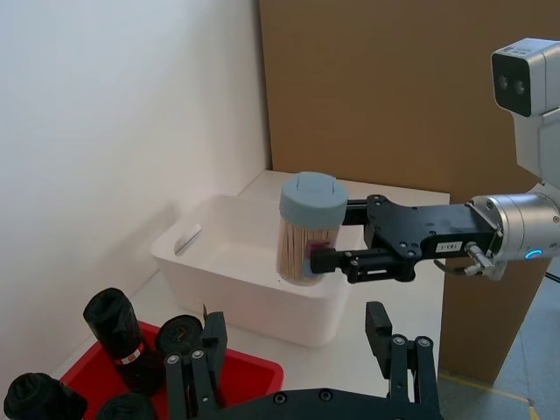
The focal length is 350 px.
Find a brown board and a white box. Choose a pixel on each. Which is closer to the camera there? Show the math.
Brown board: pixel (380, 96), depth ≈ 77.0 cm
White box: pixel (246, 282), depth ≈ 44.5 cm
Depths: 44.5 < 77.0
Closer to the camera: white box
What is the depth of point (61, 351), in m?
0.493
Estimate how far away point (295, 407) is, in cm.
13.1
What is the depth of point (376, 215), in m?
0.288
